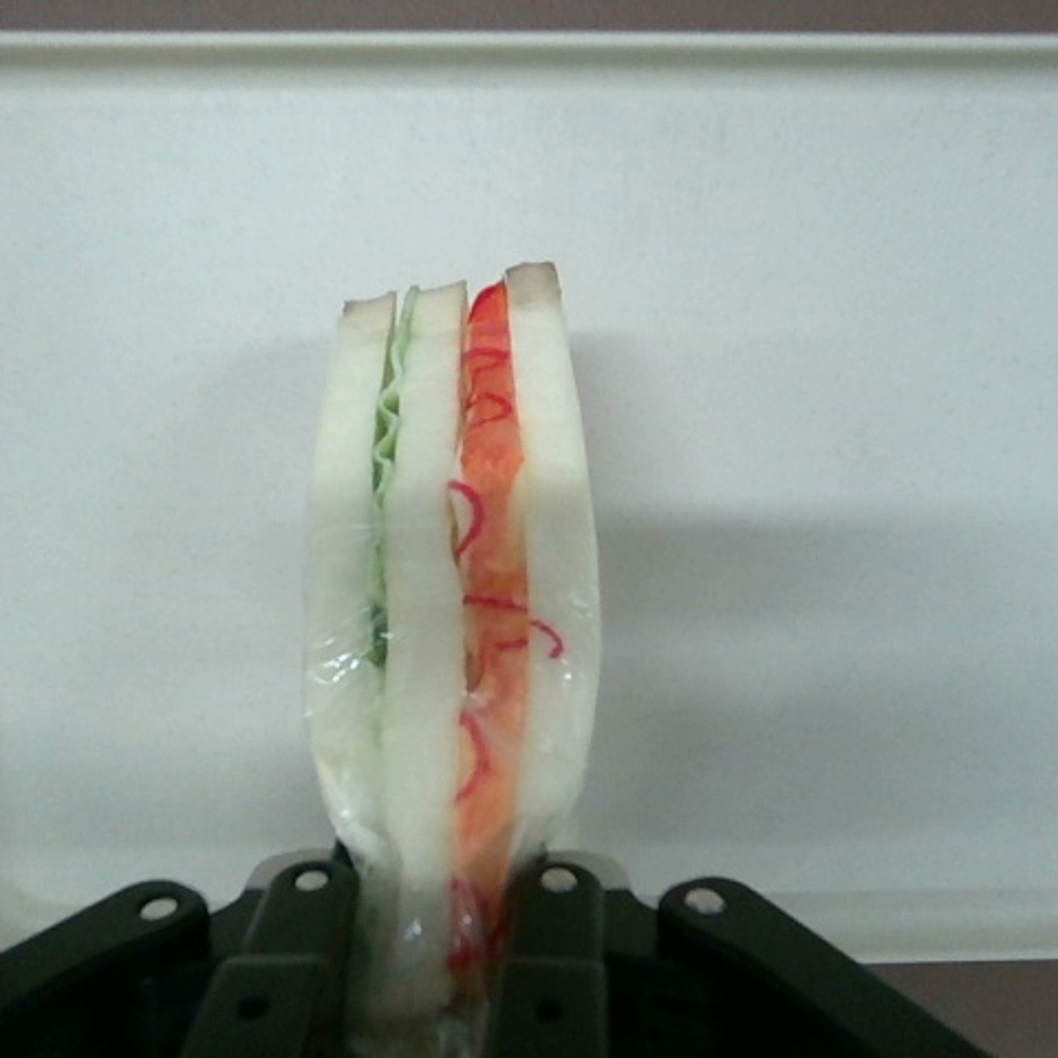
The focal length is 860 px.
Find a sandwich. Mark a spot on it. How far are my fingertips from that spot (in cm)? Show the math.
Where the fingertips would meet: at (453, 814), depth ≈ 16.3 cm
Sandwich: at (446, 662), depth ≈ 13.0 cm
Ahead = object depth - fingertip depth = 13.0 - 16.3 = -3.3 cm
Right of the fingertips ≈ 0.1 cm
Down from the fingertips ≈ -3.4 cm
Distance = sqrt(ahead^2 + right^2 + down^2) = sqrt((-3.3)^2 + 0.1^2 + (-3.4)^2) = 4.7 cm
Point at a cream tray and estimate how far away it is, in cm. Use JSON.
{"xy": [71, 331], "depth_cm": 23.3}
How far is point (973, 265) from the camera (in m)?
0.23
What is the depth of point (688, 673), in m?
0.26
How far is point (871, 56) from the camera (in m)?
0.22
